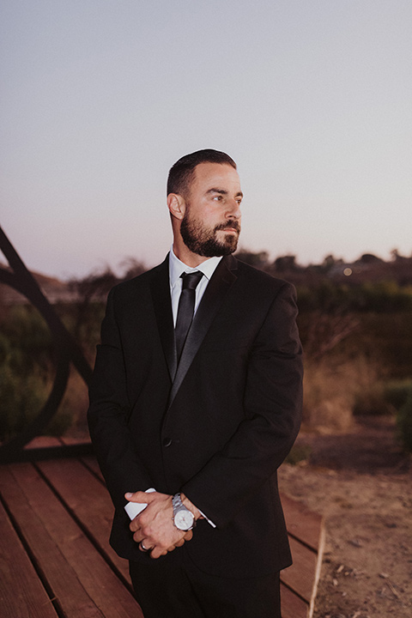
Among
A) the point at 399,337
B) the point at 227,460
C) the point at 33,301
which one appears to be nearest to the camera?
the point at 227,460

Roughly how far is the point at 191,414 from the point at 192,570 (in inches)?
16.3

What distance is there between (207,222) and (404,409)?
425 centimetres

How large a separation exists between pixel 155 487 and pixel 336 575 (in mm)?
1559

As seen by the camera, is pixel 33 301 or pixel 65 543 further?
pixel 33 301

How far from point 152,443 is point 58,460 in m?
2.22

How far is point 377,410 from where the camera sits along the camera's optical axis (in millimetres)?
7461

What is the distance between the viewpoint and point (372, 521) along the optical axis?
3217 mm

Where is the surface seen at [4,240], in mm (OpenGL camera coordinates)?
(-1110, 376, -2787)

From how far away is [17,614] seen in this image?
1.87 m

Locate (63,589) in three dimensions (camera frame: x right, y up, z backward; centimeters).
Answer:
(-58, -113, -204)

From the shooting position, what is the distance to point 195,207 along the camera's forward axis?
141 cm

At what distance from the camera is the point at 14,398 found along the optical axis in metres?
4.54

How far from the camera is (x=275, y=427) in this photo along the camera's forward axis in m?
1.27

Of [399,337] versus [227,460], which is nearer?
[227,460]

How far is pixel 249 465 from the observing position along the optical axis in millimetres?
1252

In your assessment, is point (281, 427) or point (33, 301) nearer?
point (281, 427)

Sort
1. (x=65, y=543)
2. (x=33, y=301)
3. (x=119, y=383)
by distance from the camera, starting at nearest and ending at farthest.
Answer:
(x=119, y=383) < (x=65, y=543) < (x=33, y=301)

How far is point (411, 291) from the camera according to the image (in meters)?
15.2

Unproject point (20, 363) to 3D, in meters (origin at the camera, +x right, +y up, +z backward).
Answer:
(-2.56, -0.75, -6.95)

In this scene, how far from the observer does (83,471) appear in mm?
3209

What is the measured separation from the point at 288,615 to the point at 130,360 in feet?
4.05

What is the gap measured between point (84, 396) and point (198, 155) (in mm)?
4964
